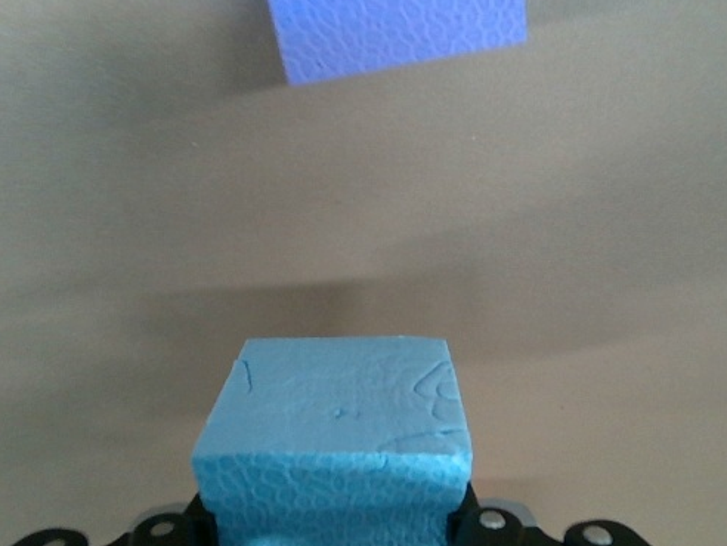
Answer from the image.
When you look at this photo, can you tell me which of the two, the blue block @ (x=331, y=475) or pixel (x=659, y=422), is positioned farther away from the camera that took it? Pixel (x=659, y=422), it's more distant.
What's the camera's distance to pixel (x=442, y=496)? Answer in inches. Roughly 4.7 inches.
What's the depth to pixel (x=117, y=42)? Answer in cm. Depth: 19.0 centimeters.
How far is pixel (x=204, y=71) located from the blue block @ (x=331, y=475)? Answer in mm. About 143 millimeters.
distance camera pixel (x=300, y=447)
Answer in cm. Maybe 11.8 centimeters.
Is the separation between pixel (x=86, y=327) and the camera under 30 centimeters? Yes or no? yes
